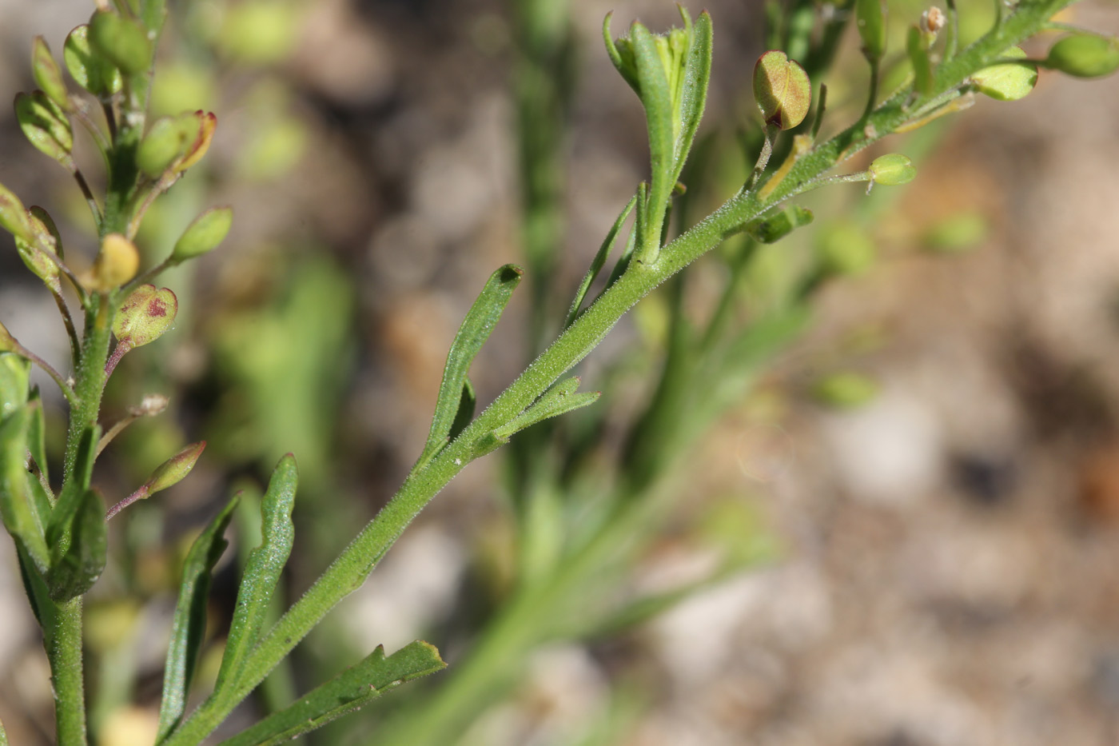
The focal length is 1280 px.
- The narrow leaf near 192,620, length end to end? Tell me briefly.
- 1.0 cm end to end.
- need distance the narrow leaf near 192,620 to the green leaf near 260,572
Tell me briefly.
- 0.6 cm
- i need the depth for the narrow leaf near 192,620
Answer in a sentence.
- That's 5.3 cm.
